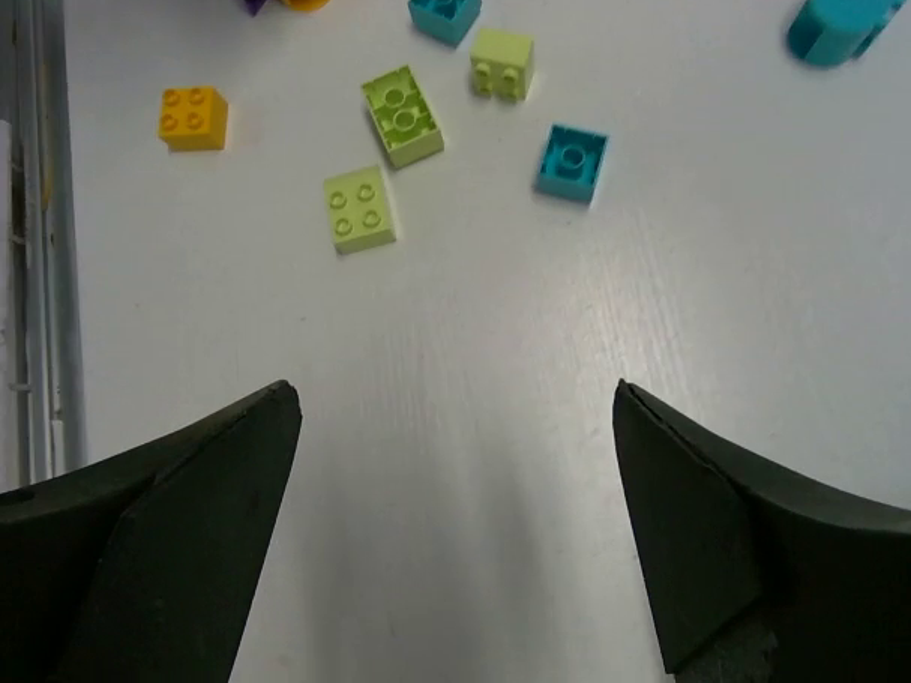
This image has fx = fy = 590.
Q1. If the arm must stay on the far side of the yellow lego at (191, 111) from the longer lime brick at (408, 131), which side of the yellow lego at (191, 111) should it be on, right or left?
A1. Left.

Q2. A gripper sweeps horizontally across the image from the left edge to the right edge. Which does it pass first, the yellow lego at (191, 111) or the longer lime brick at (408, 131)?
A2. The yellow lego.

